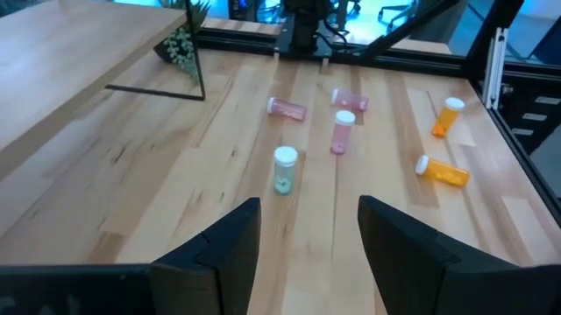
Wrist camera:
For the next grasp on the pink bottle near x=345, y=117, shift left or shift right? I'd say right.
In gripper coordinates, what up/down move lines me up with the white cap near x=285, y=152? It's 4.8 cm down in the gripper's frame.
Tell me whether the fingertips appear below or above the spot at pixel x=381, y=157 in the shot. The fingertips appear below the spot at pixel x=381, y=157 in the shot.
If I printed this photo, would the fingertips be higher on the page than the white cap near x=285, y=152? No.
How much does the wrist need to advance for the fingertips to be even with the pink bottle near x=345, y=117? 27.9 cm ahead.
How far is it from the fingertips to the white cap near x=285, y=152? 21.8 cm.
